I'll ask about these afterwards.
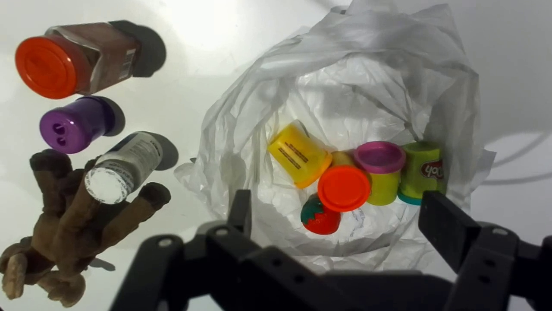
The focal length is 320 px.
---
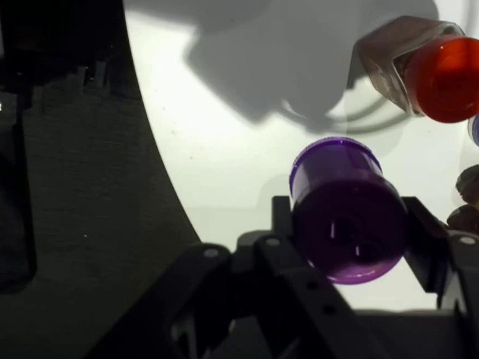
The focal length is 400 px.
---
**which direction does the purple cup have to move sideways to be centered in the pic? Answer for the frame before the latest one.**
right

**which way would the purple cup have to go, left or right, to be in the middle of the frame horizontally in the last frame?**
left

